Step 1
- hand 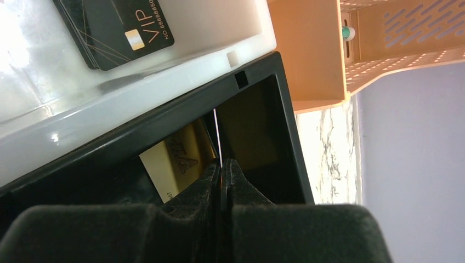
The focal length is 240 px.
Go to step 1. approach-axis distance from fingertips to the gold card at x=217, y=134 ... 3.0 centimeters
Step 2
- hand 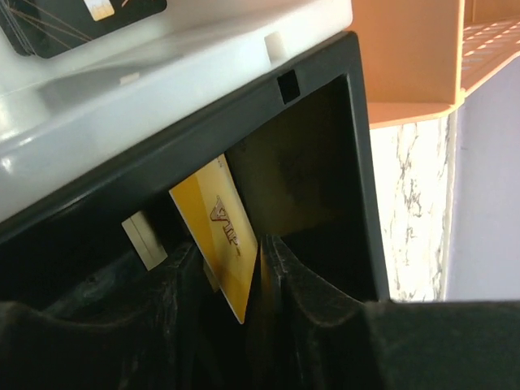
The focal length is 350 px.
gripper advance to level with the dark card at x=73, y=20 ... 3.8 centimeters
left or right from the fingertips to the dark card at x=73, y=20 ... left
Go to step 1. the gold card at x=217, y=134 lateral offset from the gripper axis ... left by 0.5 centimeters
